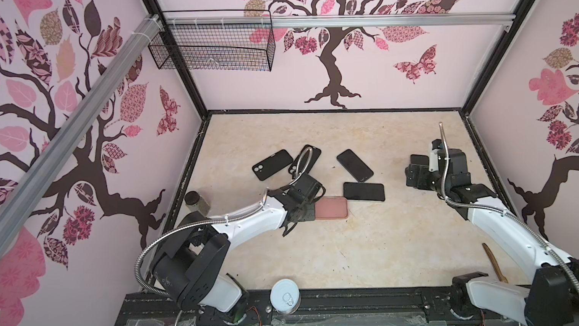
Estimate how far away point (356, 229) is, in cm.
90.1
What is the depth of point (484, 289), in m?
0.599
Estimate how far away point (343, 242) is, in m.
0.874
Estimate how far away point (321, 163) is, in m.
1.066
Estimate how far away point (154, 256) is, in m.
0.455
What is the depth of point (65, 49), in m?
0.602
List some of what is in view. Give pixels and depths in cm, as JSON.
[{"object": "black phone case", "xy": [268, 167], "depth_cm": 105.1}, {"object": "white round can", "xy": [285, 296], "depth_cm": 72.2}, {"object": "black wire basket", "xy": [245, 47], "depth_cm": 82.1}, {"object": "black smartphone", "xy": [348, 158], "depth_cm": 108.2}]
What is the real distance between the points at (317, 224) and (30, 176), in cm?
69.2
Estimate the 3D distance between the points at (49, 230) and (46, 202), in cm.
5.7
